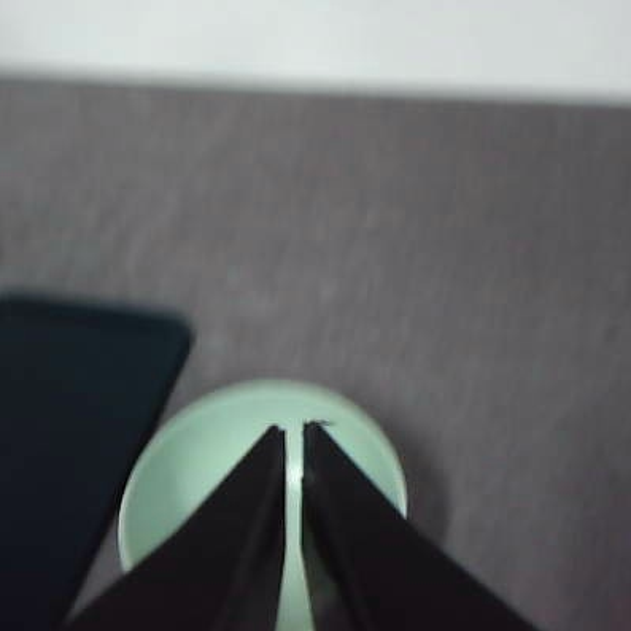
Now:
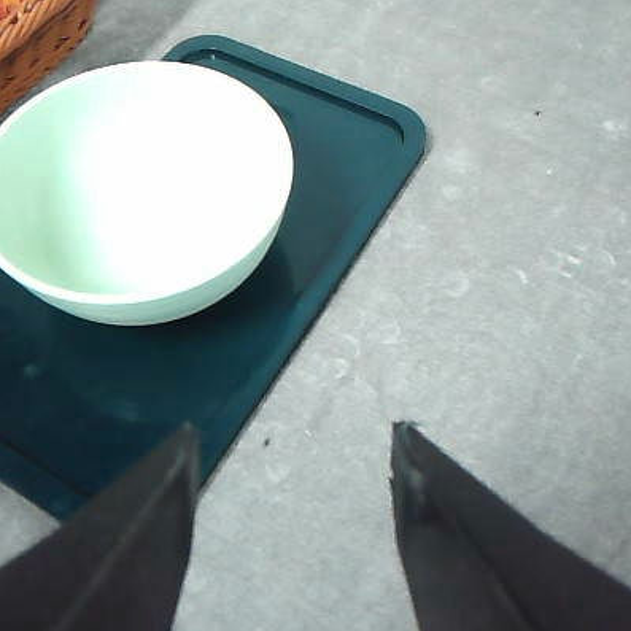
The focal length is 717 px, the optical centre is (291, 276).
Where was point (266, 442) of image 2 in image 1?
hidden
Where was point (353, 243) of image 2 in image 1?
[140, 437]
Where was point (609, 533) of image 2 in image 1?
hidden
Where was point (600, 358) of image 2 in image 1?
hidden
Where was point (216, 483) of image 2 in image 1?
out of view
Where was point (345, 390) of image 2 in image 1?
hidden
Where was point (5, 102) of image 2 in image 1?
out of view
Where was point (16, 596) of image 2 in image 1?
on the gripper
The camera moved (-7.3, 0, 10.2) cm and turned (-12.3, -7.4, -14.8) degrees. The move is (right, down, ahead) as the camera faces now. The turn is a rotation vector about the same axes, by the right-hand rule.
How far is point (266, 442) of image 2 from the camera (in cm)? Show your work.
Match in image 1: hidden, so can't triangulate
Depth by eye ≈ 30.1 cm
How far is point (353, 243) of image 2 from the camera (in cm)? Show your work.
Match in image 1: (140, 437)
Lens distortion: small
With the camera's turn undone = (140, 437) rotated by (12.3, 7.4, 14.8) degrees = (221, 250)
Disparity in x = 221 - 353 = -132 px
Pixels from centre = 221 - 291 = -70 px
Depth = (focal length · move right - pixels from centre · move ahead) / disparity = (717 · (-7.3) - (-70) · 10.2) / (-132) = (-5234.1 - (-714)) / (-132) = -4520.1 / (-132) = 34.2 cm
